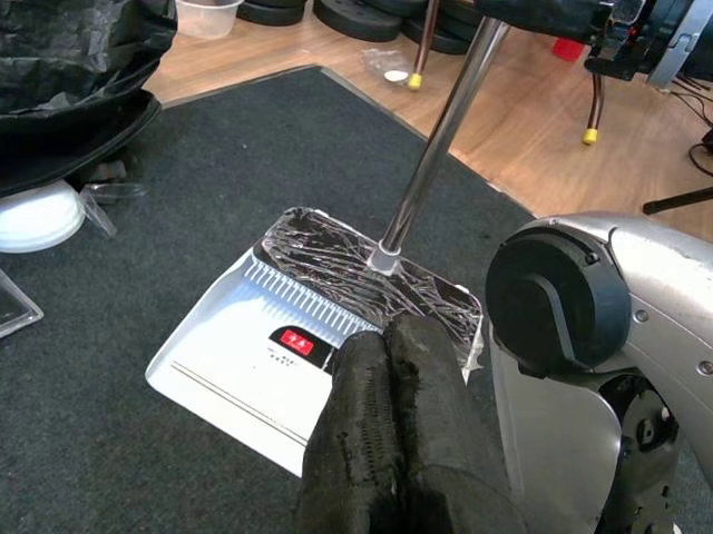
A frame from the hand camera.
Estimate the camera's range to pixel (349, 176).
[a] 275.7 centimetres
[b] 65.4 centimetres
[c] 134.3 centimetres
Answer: b
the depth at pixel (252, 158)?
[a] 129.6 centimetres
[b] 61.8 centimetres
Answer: b
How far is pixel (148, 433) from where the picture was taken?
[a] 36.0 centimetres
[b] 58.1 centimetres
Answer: a
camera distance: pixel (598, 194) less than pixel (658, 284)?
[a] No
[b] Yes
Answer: a
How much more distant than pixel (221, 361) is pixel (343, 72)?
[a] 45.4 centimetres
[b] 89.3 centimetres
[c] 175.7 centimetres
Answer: a
